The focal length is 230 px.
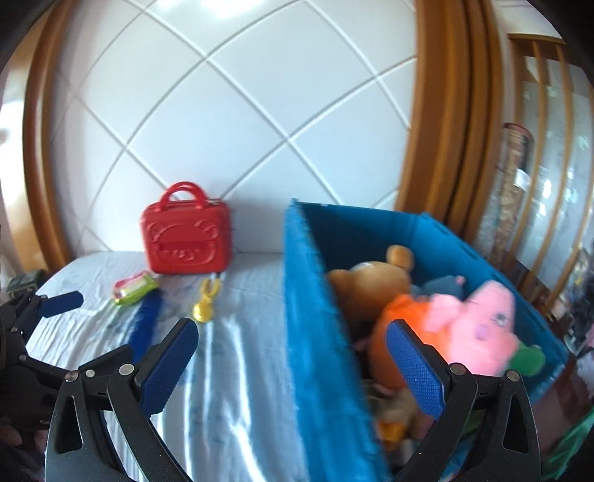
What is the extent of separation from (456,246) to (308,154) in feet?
1.776

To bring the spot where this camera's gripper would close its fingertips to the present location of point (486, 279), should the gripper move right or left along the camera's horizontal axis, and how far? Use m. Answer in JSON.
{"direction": "right", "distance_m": 0.387}

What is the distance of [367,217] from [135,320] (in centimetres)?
66.8

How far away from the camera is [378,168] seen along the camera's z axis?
776 mm

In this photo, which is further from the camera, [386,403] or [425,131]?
[425,131]

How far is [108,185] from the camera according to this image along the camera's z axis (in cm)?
63.6

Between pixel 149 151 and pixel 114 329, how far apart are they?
1.903 ft

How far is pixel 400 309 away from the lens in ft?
0.779

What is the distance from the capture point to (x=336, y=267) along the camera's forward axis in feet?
2.024

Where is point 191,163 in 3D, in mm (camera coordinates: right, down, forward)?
(-341, -303, 674)

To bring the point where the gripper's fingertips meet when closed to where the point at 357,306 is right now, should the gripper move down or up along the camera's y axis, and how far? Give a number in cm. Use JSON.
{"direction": "down", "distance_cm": 3.0}

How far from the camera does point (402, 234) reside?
0.596 metres

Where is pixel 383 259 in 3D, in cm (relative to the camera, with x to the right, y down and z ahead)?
(26.1, 1.9, 62.4)

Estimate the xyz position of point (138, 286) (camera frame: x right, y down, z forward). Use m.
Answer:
(-0.448, 0.096, 0.547)

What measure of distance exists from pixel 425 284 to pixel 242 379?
1.347ft

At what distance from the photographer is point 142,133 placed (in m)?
0.580

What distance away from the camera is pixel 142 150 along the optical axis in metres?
0.611

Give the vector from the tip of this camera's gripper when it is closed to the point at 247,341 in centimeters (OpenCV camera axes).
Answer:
(-10.5, 16.8, 36.4)

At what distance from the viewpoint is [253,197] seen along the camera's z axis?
770 mm

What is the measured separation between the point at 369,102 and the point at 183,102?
633 millimetres

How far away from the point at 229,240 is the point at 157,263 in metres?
0.255

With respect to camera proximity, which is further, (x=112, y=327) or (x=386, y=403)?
(x=112, y=327)

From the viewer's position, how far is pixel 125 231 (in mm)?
742

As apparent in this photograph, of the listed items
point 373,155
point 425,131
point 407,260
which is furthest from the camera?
point 373,155

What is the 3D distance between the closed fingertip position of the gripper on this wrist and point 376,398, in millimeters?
183

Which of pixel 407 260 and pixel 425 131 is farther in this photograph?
pixel 425 131

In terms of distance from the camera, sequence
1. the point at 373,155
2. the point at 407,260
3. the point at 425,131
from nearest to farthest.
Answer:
the point at 407,260 → the point at 425,131 → the point at 373,155
